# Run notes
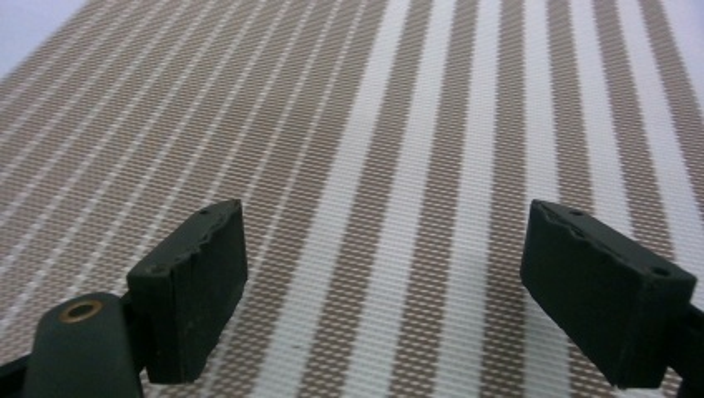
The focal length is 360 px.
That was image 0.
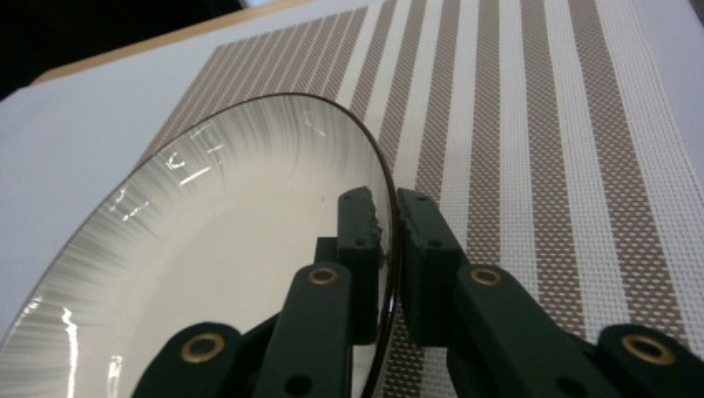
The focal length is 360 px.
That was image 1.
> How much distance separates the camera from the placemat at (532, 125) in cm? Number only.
15.2
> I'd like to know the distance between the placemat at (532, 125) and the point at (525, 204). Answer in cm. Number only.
4.1
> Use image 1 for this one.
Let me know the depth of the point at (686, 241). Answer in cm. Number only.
10.7
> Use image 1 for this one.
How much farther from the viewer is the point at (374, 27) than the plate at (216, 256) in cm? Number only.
7.6
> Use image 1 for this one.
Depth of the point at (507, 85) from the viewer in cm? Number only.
17.1
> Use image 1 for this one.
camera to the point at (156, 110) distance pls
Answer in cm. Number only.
30.0
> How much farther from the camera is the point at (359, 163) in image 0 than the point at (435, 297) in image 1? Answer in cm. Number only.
5.7
